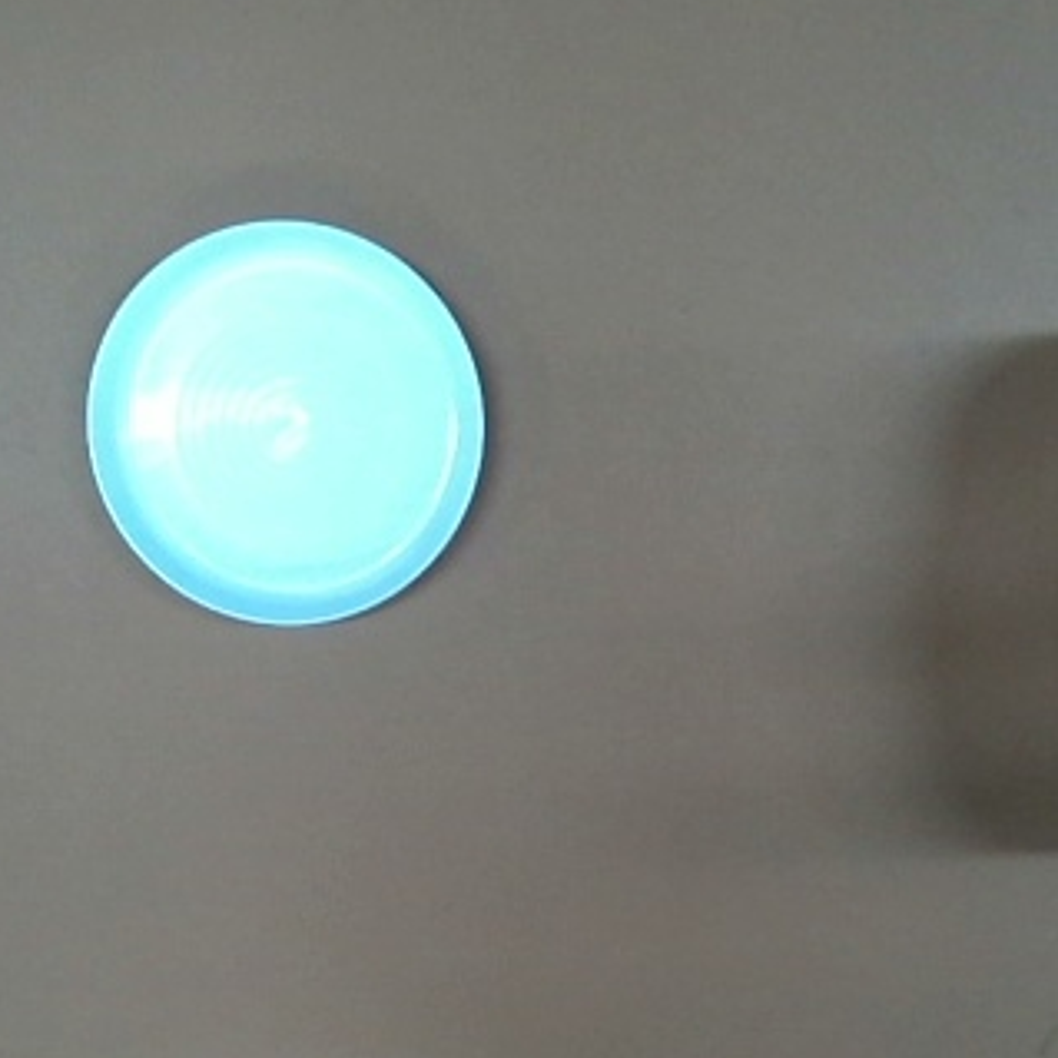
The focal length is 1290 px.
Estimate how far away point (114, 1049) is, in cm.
66.8
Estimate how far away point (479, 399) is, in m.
0.606
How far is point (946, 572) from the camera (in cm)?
63.5
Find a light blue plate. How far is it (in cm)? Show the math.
Pixel: (283, 383)
Edge pixels: (286, 223), (286, 625)
Size in the image = 625 - 223 = 402 px
True size ≈ 18.6 cm
Distance from the camera = focal length × true size / size in the image = 1290 × 18.6 / 402 = 59.7 cm
